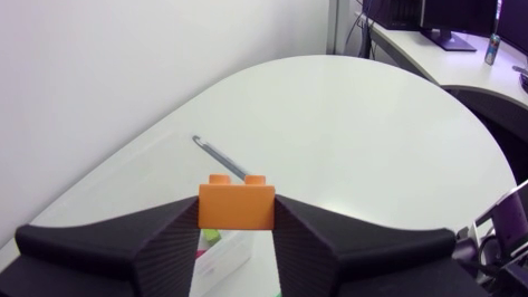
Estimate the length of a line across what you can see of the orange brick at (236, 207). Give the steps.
Actual span ≈ 1.8 cm
Edges: (236, 184), (236, 229)
Span in pixels = 229 - 184 = 45 px
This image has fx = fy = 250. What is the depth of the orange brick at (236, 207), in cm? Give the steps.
Distance from the camera = focal length * actual span / span in pixels = 250 * 1.8 / 45 = 10.0 cm
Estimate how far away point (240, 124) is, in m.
0.623
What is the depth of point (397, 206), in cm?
40.0
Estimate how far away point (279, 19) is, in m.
0.914
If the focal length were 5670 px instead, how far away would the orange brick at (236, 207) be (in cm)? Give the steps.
Distance from the camera = focal length * actual span / span in pixels = 5670 * 1.8 / 45 = 226.8 cm
